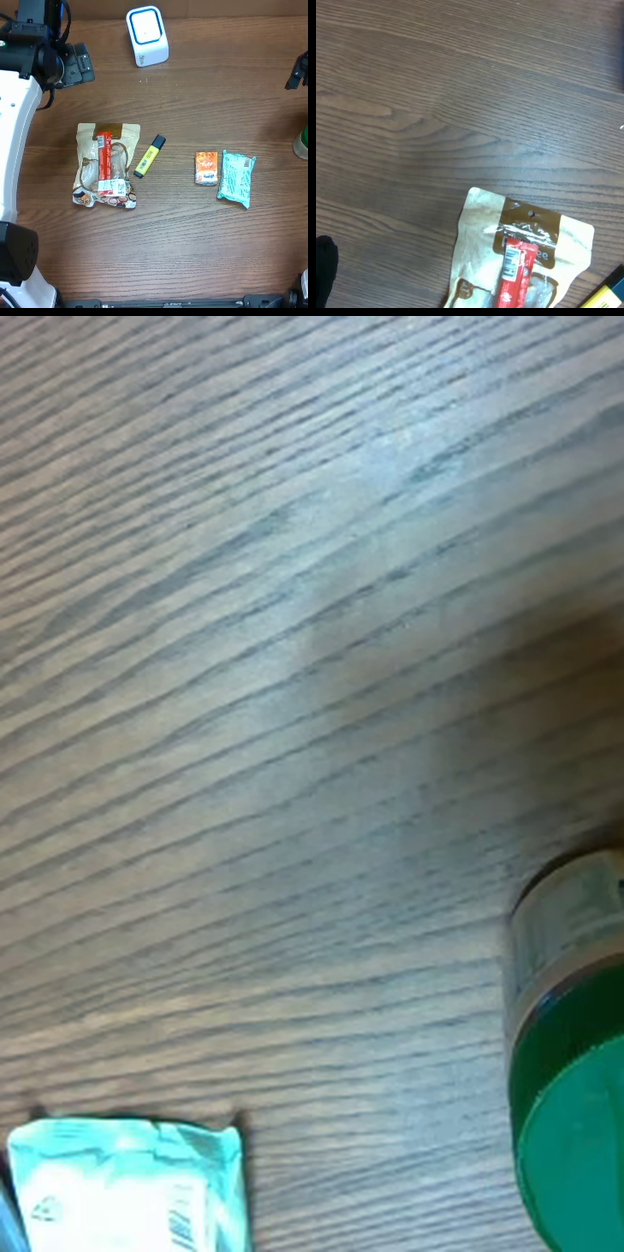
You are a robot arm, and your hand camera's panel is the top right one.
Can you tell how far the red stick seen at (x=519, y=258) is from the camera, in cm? 28.8 cm
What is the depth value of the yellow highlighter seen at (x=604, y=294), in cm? 30.6 cm
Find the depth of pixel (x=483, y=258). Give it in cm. 30.0 cm
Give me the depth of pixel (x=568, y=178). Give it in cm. 32.6 cm
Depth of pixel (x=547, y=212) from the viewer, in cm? 32.3 cm
